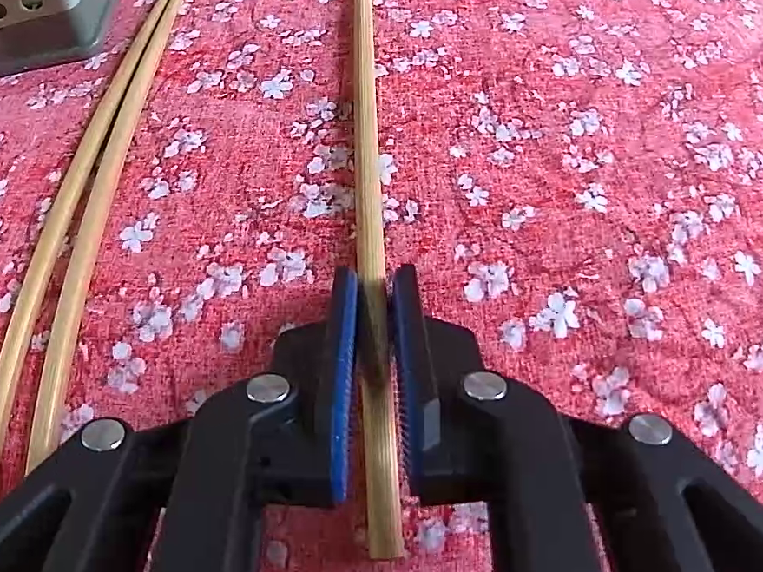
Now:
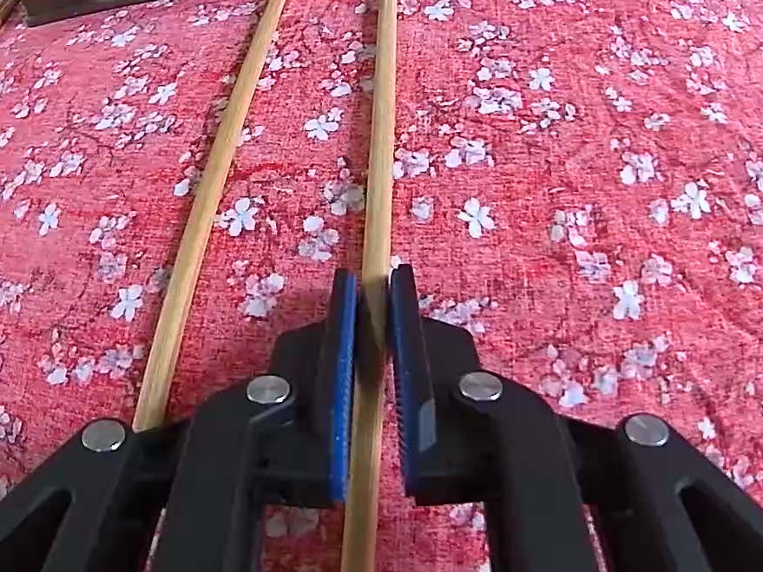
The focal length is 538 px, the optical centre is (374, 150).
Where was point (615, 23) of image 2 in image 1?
[481, 88]
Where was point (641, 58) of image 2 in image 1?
[509, 132]
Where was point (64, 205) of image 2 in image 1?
out of view
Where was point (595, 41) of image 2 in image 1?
[452, 114]
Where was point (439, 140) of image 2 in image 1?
[255, 252]
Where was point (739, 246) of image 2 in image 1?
[612, 367]
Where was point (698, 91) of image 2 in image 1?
[576, 169]
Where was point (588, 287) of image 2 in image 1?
hidden
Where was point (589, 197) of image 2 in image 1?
hidden
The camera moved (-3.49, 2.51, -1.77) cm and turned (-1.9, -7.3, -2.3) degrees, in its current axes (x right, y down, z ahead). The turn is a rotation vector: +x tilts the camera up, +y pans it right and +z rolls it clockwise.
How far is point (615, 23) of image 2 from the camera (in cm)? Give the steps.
Match in image 1: (481, 88)
Lens distortion: too large to triangulate
Depth by eye ≈ 19.6 cm
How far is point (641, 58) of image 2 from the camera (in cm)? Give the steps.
Match in image 1: (509, 132)
Lens distortion: too large to triangulate
Depth by eye ≈ 18.2 cm
